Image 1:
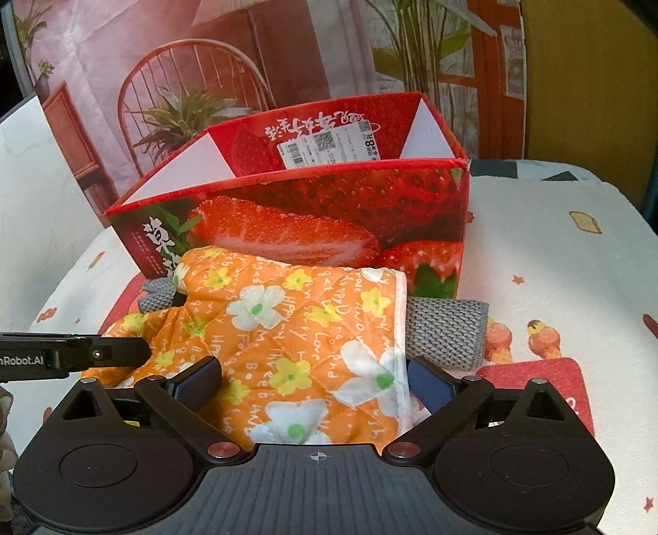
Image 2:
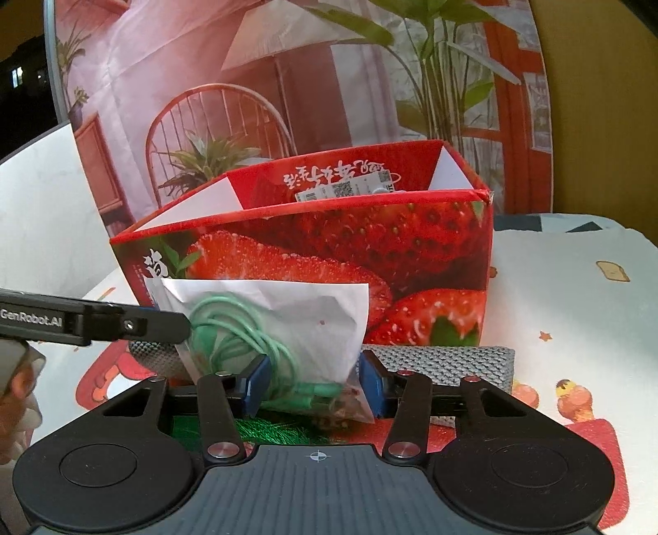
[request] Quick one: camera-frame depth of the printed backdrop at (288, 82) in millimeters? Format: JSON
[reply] {"estimate_mm": 491}
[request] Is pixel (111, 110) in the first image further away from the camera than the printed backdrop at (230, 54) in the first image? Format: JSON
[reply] {"estimate": true}
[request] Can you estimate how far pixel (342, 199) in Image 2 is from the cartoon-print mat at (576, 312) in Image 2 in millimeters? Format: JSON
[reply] {"estimate_mm": 241}
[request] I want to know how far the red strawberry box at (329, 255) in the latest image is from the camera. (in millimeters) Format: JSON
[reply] {"estimate_mm": 183}
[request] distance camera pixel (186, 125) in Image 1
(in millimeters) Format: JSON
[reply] {"estimate_mm": 586}
